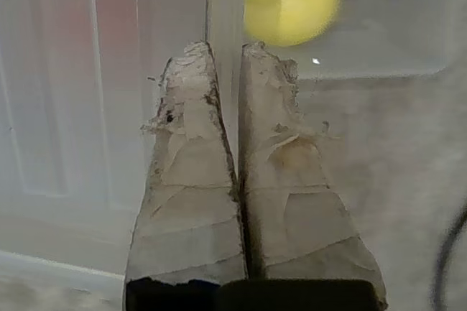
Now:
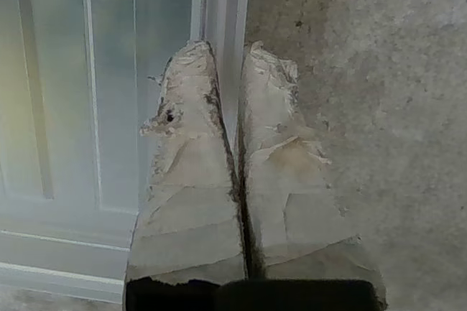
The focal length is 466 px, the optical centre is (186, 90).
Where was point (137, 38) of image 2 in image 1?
out of view
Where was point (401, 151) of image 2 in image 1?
out of view
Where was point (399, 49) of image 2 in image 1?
out of view
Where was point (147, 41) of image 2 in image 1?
out of view
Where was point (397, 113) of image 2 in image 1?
out of view
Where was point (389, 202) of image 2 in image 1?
out of view
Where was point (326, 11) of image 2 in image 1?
out of view
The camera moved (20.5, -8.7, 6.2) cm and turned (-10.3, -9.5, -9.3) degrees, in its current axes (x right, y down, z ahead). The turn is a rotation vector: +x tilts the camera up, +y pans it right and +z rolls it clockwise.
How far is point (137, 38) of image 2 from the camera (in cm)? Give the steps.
Same point in image 1: out of view, so can't triangulate
Depth ≈ 21.4 cm
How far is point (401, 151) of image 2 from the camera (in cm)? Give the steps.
Same point in image 1: out of view, so can't triangulate
Depth ≈ 22.3 cm
